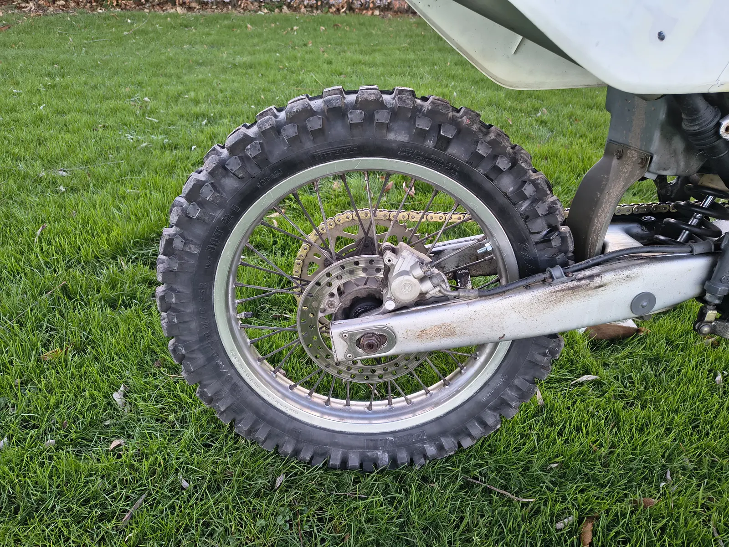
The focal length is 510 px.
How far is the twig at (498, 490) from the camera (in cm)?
89.5
